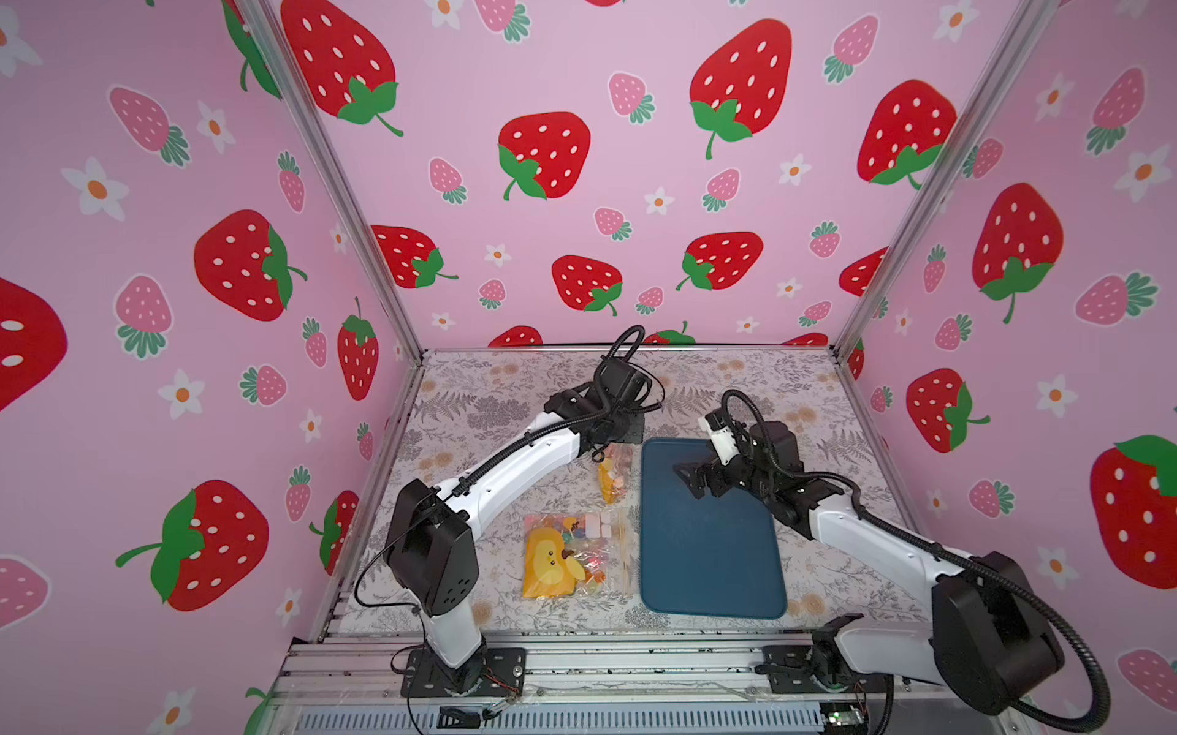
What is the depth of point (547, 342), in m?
1.30
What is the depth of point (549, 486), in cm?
98.4
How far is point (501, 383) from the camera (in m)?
1.18
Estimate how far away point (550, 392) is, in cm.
115.3
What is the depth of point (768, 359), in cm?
123.5
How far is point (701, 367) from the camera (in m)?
1.22
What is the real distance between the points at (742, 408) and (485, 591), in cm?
71.7
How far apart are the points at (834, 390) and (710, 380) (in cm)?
31.8
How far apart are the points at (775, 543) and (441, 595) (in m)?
0.67
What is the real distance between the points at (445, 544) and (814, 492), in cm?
49.7
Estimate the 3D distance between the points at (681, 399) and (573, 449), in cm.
62.0
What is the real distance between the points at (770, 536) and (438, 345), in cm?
97.5
